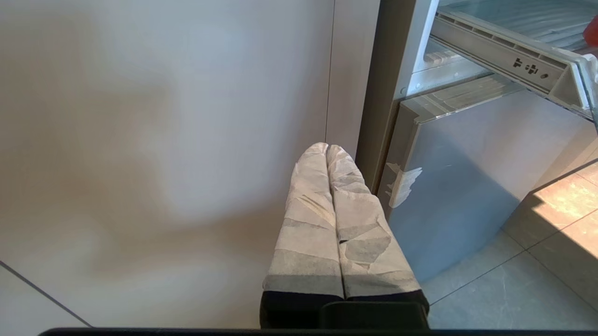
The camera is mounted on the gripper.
Which one's further back, the point at (176,268) or the point at (252,102)? -> The point at (176,268).
Tell me if the point at (167,141) is nearer to the camera than 200 millimetres. (yes/no) -> No.
ok so the point at (70,280) and the point at (90,58), which one is further away from the camera in this shot -> The point at (70,280).
How far does the camera sit from the point at (501,319)? No need to be exact. Don't use digits. -> Nine hundred eighty-one millimetres.
What's the distance from my viewpoint to the point at (155,198)? No need to be exact. Don't use digits. -> Four hundred millimetres.
Can you estimate how far the point at (155,198) is from the point at (90,58)? No need to be exact. Don't use digits. -> One hundred eighty-nine millimetres.
